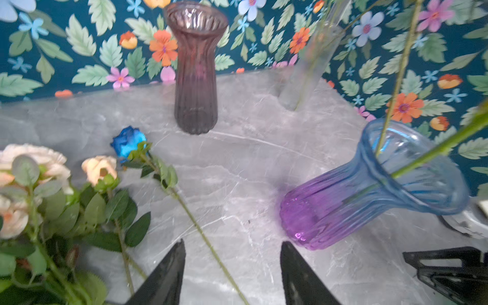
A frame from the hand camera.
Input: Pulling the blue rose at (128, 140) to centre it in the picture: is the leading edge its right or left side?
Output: right
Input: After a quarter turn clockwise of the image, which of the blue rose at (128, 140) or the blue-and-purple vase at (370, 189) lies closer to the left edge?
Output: the blue-and-purple vase
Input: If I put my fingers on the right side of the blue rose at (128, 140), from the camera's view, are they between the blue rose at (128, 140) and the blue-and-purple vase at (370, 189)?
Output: yes
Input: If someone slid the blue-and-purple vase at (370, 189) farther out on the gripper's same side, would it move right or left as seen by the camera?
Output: right
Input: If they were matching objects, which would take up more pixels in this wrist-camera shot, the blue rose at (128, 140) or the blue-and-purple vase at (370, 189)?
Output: the blue-and-purple vase
